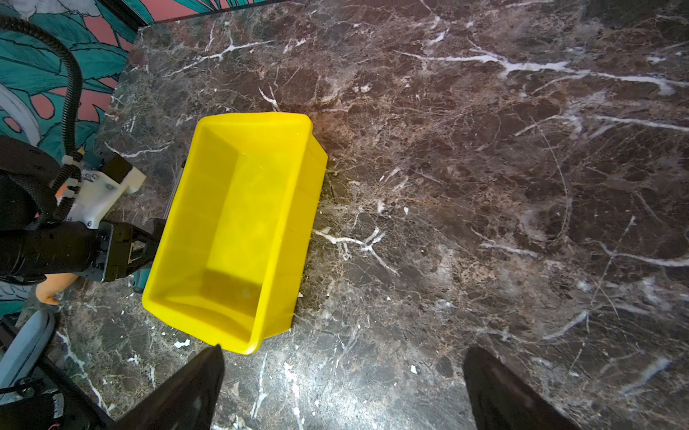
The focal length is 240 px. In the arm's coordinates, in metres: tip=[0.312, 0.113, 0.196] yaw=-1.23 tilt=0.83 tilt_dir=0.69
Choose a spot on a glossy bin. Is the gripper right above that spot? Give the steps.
Glossy bin: at (221, 290)
Going straight down, the gripper lands at: (398, 321)
Gap right in the picture: about -0.237 m
Gap up in the picture: about 0.033 m
Picture right, in the arm's axes = (cos(yaw), sin(yaw)) = (cos(-1.23), sin(-1.23)) = (0.334, -0.942)
Picture up, in the arm's axes = (-sin(yaw), cos(yaw)) = (0.942, 0.334)
Move = gap right * picture right + gap up * picture up = -0.237 * (0.334, -0.942) + 0.033 * (0.942, 0.334) = (-0.048, 0.234) m
New position = tip + move = (0.312, 0.113) + (-0.048, 0.234) = (0.264, 0.347) m
Distance to move = sqrt((-0.048)^2 + 0.234^2) = 0.239 m
Lined up (within 0.02 m)? 0.239 >= 0.02, so no
